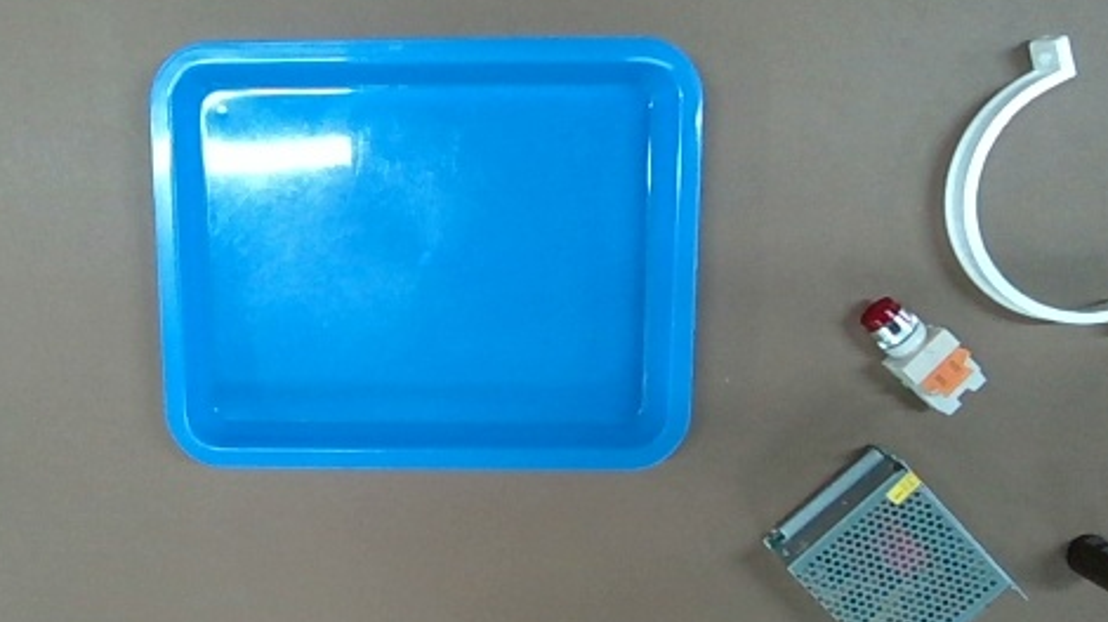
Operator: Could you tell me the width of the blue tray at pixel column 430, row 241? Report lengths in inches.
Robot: approximately 13.1 inches
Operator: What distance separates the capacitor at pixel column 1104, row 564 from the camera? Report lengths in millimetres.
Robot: approximately 581 millimetres
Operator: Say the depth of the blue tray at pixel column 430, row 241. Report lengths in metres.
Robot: approximately 0.588 metres
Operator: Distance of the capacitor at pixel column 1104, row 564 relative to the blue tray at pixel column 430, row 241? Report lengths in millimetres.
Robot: approximately 480 millimetres
